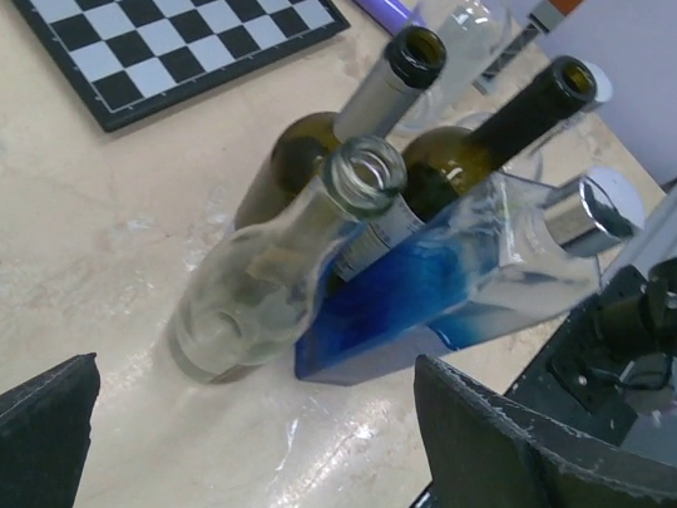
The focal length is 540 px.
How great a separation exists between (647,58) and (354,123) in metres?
0.622

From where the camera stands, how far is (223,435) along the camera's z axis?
43.0 cm

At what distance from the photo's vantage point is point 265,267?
264 mm

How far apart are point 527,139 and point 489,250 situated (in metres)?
0.094

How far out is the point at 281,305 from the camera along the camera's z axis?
29.1cm

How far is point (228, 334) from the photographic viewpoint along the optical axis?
31.5cm

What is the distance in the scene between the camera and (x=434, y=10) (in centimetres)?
52.4

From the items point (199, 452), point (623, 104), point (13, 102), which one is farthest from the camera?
point (623, 104)

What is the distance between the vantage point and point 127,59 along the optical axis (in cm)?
49.9

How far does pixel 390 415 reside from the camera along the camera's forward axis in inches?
19.60

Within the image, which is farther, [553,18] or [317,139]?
[553,18]

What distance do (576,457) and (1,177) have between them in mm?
484

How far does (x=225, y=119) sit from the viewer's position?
21.33 inches

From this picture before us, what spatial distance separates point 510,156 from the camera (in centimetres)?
33.2

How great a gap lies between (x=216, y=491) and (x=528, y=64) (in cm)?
67.4

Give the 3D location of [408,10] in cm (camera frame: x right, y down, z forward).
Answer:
(8.1, -29.0, 66.5)

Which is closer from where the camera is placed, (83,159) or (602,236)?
(602,236)

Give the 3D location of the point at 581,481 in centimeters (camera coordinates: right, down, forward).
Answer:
(3.1, 2.9, 7.1)

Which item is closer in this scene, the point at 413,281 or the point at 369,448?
the point at 413,281

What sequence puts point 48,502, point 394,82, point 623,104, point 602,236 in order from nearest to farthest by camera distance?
point 48,502 < point 602,236 < point 394,82 < point 623,104

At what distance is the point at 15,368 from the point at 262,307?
0.233 m

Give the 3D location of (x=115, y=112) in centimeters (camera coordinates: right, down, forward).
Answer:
(-20.2, -12.8, 47.4)

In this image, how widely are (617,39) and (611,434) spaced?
0.502 metres
